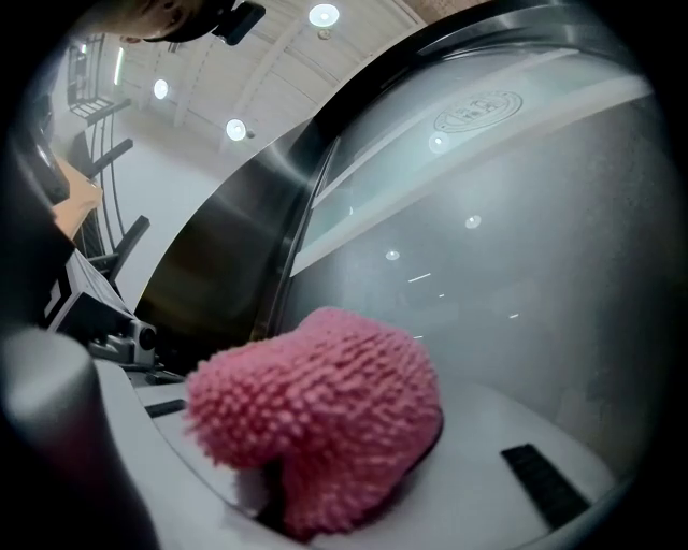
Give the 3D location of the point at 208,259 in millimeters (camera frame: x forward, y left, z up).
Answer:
(248, 251, 26)

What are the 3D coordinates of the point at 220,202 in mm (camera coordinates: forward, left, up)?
(292, 273, 158)

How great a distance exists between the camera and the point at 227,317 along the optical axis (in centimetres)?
24.2

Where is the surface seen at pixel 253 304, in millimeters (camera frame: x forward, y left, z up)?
(282, 172, -60)

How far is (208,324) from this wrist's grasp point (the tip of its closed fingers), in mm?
244

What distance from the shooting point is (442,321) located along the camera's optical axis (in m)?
0.097

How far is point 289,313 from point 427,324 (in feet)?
0.658

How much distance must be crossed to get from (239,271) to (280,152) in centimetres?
49.7

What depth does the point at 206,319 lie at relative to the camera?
216mm

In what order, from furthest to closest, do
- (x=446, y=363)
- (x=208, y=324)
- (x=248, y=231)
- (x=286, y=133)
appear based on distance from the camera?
1. (x=286, y=133)
2. (x=248, y=231)
3. (x=208, y=324)
4. (x=446, y=363)

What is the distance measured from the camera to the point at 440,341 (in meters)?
0.092

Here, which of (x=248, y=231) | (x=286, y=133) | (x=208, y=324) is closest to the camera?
(x=208, y=324)

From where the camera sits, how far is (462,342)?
0.081m

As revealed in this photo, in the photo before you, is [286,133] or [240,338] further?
[286,133]

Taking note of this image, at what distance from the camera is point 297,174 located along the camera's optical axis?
519 millimetres

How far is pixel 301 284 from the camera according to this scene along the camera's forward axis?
258 mm

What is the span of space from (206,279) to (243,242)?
0.366ft

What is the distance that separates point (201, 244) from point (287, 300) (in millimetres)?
201

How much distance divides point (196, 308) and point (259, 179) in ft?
1.224

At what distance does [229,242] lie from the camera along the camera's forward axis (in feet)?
0.945

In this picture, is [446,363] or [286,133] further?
[286,133]

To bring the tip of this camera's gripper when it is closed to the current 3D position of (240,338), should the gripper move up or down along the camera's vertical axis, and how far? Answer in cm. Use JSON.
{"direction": "down", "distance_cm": 6.2}

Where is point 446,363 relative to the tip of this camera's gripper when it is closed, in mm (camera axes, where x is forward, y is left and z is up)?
(-25, -70, -3)

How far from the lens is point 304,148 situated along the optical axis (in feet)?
2.060

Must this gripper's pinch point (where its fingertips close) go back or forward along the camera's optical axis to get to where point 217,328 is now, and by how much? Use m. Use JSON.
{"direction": "forward", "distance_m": 0.118}

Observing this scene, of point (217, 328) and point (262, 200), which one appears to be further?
point (262, 200)

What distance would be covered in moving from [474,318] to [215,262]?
36.9 cm
